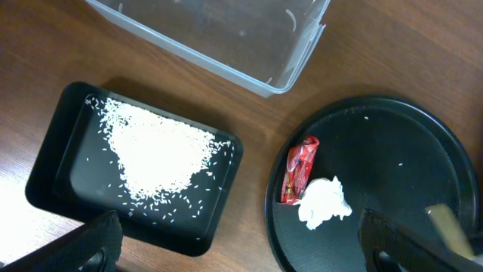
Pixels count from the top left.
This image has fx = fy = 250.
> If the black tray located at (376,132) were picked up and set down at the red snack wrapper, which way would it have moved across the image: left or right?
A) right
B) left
B) left
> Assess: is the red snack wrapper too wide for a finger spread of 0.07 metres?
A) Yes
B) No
B) No
